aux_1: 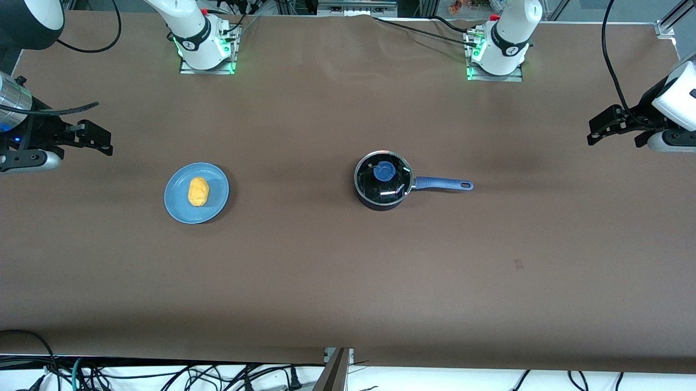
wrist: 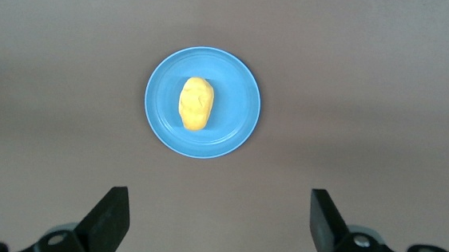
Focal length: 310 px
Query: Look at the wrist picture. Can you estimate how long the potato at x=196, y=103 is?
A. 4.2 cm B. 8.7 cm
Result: B
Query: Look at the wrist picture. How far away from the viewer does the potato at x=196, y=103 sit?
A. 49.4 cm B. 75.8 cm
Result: A
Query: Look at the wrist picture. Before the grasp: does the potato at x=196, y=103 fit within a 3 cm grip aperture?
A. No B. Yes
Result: A
